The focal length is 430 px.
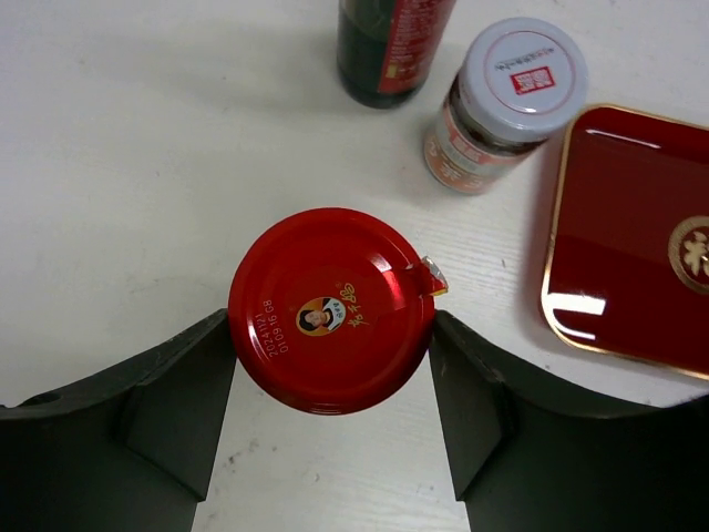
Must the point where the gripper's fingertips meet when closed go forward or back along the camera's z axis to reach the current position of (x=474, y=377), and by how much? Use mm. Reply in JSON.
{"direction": "back", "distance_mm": 49}

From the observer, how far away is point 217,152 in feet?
0.960

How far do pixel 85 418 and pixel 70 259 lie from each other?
0.837 ft

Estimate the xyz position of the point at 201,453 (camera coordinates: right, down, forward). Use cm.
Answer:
(-3.9, 4.9, 11.5)

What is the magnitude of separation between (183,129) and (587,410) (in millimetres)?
298

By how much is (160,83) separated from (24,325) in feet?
0.599

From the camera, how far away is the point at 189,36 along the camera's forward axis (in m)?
0.305

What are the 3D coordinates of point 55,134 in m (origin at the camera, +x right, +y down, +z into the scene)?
(-0.197, -0.093, 0.289)

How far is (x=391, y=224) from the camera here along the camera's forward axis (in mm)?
291

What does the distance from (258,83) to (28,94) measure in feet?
0.515

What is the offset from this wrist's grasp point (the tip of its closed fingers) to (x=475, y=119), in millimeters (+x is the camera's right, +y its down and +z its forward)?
(69, -93, 64)

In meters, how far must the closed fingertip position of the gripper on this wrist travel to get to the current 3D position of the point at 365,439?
0.150

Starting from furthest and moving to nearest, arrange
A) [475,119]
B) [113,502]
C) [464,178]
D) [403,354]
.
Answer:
[464,178] → [475,119] → [403,354] → [113,502]

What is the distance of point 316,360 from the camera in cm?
13.5

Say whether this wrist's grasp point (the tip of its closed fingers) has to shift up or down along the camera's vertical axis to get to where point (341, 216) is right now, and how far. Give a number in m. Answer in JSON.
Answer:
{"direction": "up", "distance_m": 0.035}

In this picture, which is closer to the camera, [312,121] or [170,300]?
[170,300]

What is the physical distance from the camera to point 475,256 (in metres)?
0.291

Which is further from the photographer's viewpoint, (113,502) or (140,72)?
(140,72)

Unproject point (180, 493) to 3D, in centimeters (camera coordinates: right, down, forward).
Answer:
(-3.9, 5.2, 10.1)

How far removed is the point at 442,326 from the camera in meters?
0.131

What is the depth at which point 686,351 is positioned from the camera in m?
0.287

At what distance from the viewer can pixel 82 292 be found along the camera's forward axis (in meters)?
0.274

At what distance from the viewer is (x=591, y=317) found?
28.6cm

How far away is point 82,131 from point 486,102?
0.856 ft

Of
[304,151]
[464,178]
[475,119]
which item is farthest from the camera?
[304,151]

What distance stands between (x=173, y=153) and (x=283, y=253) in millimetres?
193
